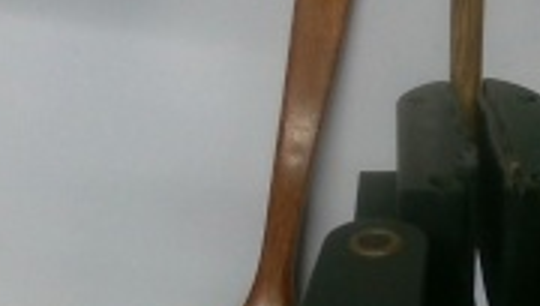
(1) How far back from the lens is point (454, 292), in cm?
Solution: Close to 8 centimeters.
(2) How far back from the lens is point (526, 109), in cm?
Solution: Close to 9 centimeters.
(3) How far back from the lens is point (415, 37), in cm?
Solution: Close to 17 centimeters.
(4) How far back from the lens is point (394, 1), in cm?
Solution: Close to 17 centimeters.
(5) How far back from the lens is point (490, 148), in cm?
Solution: Close to 9 centimeters.
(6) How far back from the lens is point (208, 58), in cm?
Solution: Close to 19 centimeters.
